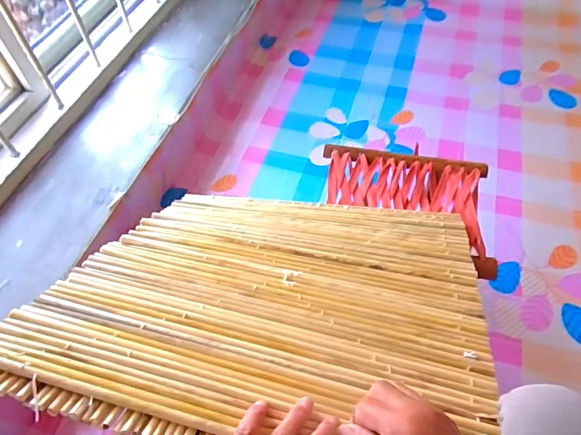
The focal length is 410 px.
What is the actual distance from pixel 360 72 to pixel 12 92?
0.889 meters

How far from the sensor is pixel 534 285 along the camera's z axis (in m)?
0.839

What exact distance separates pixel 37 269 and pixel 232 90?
2.357 feet

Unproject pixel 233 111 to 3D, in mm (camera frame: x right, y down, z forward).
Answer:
(-164, -297, 1170)

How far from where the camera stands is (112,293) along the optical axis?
43.1 cm

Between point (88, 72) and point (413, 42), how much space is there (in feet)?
3.084

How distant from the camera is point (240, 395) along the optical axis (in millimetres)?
349

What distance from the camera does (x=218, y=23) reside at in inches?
45.94

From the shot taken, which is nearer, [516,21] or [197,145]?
[197,145]

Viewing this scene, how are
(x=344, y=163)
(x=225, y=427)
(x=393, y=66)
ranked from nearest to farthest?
(x=225, y=427) < (x=344, y=163) < (x=393, y=66)

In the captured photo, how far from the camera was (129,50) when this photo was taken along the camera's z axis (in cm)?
107.2

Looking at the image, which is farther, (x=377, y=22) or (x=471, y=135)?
(x=377, y=22)

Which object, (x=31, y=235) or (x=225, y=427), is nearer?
(x=225, y=427)

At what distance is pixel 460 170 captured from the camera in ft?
2.304

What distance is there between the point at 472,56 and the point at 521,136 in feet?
1.085

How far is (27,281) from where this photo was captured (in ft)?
2.304

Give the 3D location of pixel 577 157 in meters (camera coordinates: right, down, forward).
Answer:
(0.714, -0.148, 1.035)

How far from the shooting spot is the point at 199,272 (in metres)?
0.487

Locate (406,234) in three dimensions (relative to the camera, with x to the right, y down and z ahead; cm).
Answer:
(17.0, 2.6, 60.1)

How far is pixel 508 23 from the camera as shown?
1.346m

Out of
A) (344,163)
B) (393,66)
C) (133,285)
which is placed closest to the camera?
(133,285)

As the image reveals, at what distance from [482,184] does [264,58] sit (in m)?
0.743

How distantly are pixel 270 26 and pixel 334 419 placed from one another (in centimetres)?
125.5
